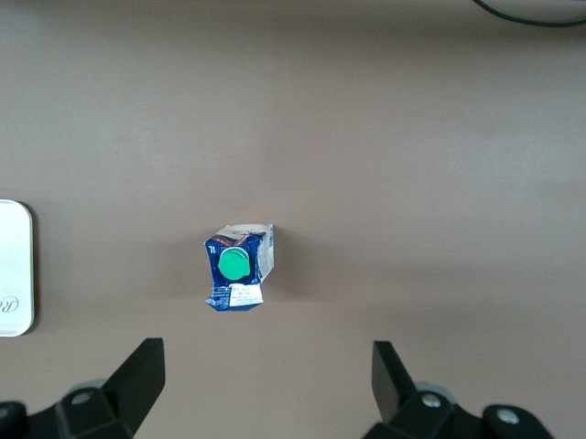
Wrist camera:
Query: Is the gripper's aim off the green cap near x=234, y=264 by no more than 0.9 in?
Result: no
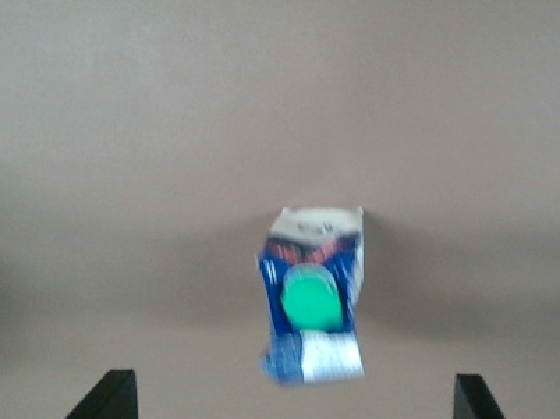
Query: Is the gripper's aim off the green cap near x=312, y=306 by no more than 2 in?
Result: yes
